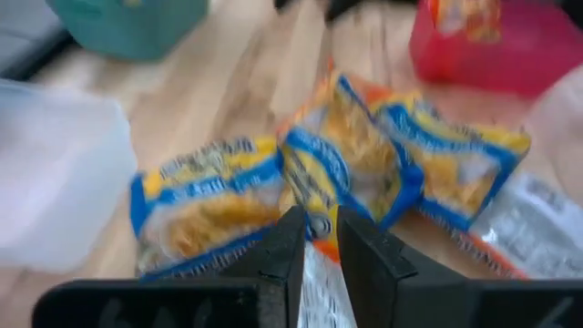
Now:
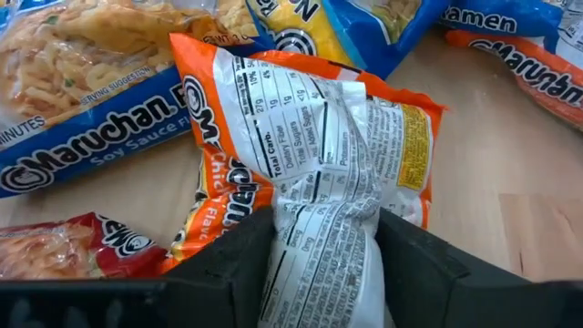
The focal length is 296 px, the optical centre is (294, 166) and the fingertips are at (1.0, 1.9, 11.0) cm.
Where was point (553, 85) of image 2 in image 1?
[481, 257]
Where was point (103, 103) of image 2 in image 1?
[215, 249]
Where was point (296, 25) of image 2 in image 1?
[322, 211]
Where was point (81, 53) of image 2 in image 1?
[211, 224]
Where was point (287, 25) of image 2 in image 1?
[317, 210]
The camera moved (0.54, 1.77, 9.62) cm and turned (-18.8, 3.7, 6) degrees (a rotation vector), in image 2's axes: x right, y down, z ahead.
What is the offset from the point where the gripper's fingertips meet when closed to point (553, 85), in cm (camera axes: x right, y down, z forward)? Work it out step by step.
Match in image 1: (481, 257)
Lens distortion: small
With the camera's turn undone = (481, 257) rotated by (18.8, -3.7, -6) degrees = (453, 138)
Shift in x = 453 - 553 = -100 px
Pixels from centre = 453 - 294 = 159 px
Depth = (focal length · move right - pixels from centre · move ahead) / shift = (296 · 0.54 - 159 · 9.62) / (-100) = (159.84 - 1529.58) / (-100) = -1369.74 / (-100) = 13.7 cm
Right of the camera ≈ 12.2 cm
Down from the camera ≈ -3.8 cm
From the fingertips = (right, down, depth) - fingertips = (12.2, -3.8, 13.7) - (1.0, 1.9, 11.0) = (11.2, -5.7, 2.7) cm
Would the fingertips close on that exact spot? no
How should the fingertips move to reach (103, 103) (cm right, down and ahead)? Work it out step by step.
Match in image 1: (215, 249)
Lens distortion: small
With the camera's turn undone = (215, 249) rotated by (18.8, -3.7, -6) degrees = (202, 159)
Shift in x = 202 - 103 = 99 px
Pixels from centre = 202 - 294 = -92 px
Depth = (focal length · move right - pixels from centre · move ahead) / shift = (296 · 0.54 - (-92) · 9.62) / 99 = (159.84 - (-885.04)) / 99 = 1044.88 / 99 = 10.6 cm
Right of the camera = (x - centre x) · depth / focal length = (103 - 294) · 10.6 / 296 = -6.8 cm
Down from the camera = (y - centre y) · depth / focal length = (103 - 166) · 10.6 / 296 = -2.3 cm
From the fingertips = (right, down, depth) - fingertips = (-6.8, -2.3, 10.6) - (1.0, 1.9, 11.0) = (-7.8, -4.2, -0.4) cm
Would the fingertips close on that exact spot? no
